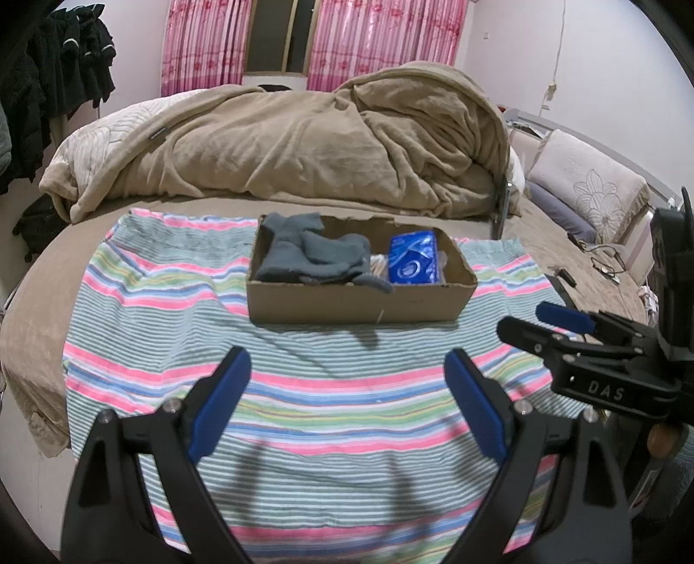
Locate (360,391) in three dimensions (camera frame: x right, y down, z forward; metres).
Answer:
(0.015, 0.110, 0.250)

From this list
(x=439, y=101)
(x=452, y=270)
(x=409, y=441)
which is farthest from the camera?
(x=439, y=101)

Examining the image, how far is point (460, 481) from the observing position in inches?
6.30

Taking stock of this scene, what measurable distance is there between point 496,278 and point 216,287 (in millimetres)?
427

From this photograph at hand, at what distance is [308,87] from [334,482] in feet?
9.64

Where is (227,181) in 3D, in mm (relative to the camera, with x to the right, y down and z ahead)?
(-252, -214, 505)

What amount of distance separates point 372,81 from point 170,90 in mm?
2660

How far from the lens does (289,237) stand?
0.901 ft

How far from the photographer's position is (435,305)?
11.49 inches

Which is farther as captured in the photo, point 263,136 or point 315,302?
point 263,136

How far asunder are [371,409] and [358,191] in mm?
460

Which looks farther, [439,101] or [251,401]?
[439,101]

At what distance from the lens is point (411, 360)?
0.901 ft

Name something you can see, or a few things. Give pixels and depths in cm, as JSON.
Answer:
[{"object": "shallow cardboard box", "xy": [360, 304], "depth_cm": 27.3}, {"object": "striped cloth", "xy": [304, 391], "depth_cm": 23.7}, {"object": "blue tissue pack", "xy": [411, 258], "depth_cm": 29.8}]

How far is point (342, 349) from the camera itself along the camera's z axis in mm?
266

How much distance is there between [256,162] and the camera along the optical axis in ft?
1.60

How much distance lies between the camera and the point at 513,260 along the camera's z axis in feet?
1.57

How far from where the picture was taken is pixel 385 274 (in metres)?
0.32
